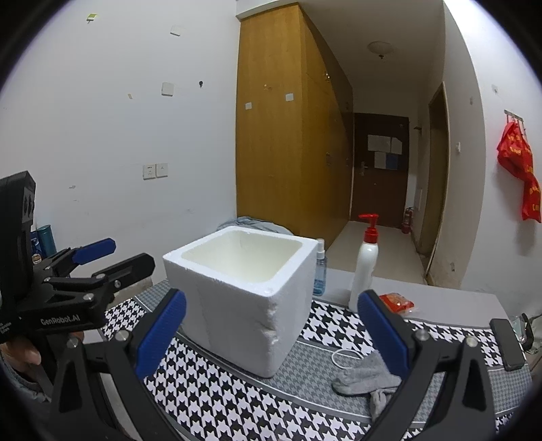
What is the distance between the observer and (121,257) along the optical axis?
93.7 centimetres

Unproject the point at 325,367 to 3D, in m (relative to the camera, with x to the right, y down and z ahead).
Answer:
(0.082, 0.209, 0.262)

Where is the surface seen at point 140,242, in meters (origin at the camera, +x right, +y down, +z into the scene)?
(-0.766, 0.065, 1.038)

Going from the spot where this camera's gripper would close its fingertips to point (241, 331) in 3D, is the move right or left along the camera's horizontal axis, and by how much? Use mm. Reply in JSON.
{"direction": "left", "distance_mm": 38}

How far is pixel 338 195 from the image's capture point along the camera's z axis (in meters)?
2.625

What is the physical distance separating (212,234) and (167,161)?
1014 millimetres

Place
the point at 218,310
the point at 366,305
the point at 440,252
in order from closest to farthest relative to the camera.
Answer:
1. the point at 366,305
2. the point at 218,310
3. the point at 440,252

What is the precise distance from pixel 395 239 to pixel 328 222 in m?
1.380

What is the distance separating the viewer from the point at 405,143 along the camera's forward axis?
9.297 ft

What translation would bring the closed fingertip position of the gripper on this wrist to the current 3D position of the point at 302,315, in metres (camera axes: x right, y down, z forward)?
(0.050, 0.102, 0.191)

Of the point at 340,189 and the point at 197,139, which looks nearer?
the point at 197,139

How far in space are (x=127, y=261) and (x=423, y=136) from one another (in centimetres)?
347.6

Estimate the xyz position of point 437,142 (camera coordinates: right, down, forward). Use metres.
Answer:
(2.066, -1.095, 1.779)

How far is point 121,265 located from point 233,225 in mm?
1561

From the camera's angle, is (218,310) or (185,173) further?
(185,173)

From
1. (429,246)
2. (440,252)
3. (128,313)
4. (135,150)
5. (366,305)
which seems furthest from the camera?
(429,246)

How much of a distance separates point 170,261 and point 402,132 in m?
3.940

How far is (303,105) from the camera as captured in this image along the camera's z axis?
1.282m

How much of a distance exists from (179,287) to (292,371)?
20.8cm

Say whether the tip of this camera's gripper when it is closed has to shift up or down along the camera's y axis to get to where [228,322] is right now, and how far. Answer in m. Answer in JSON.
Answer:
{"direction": "down", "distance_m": 0.076}

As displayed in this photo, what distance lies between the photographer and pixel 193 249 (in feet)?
0.997

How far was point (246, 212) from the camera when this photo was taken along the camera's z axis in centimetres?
175.7

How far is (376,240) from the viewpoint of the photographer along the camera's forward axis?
351mm

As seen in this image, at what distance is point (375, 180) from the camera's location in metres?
3.324

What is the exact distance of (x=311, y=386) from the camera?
23.0 cm

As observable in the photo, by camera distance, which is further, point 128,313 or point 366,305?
point 128,313

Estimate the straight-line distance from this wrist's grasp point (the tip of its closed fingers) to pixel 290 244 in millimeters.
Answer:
217
